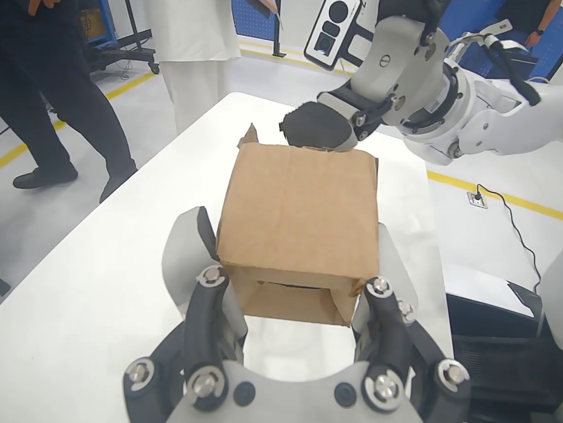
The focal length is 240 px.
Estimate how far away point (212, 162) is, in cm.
49.4
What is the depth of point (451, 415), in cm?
6.3
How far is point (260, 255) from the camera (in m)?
0.099
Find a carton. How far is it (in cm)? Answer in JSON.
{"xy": [299, 210], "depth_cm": 11.1}
